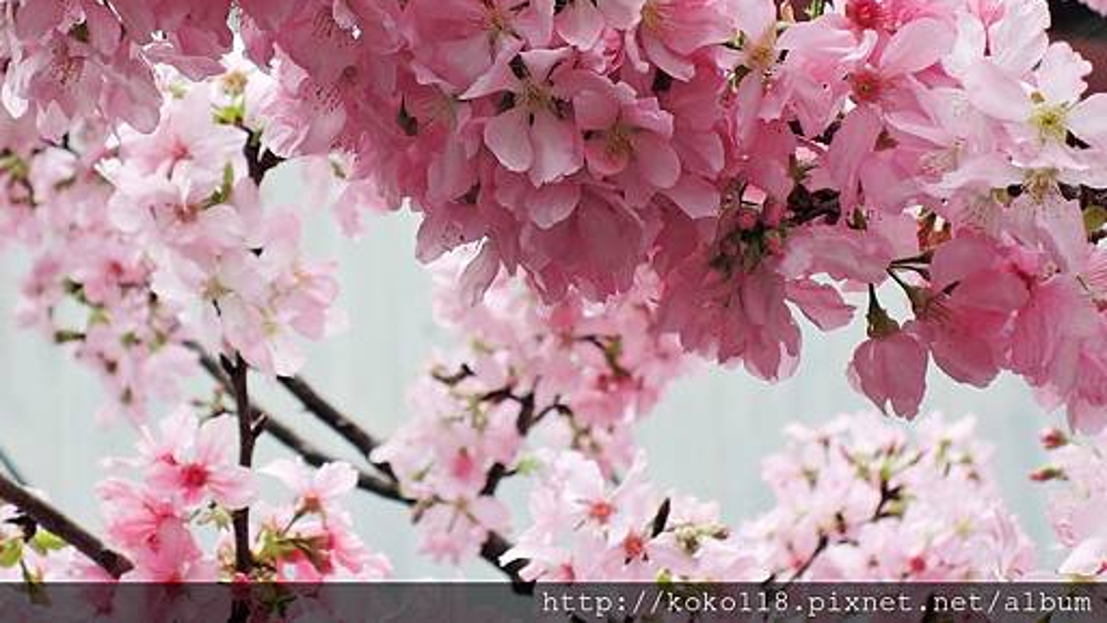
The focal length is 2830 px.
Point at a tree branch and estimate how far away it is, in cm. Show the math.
Location: (364, 476)
Endpoints: (204, 360), (524, 580)
Apparent size = √((524 − 204)² + (580 − 360)²) = 388 px
True size ≈ 17.8 cm
Distance from the camera = focal length × true size ÷ apparent size = 2830 × 17.8 ÷ 388 = 129.8 cm
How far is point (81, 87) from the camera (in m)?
0.86
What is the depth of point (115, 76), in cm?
85.7
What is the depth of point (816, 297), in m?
0.87
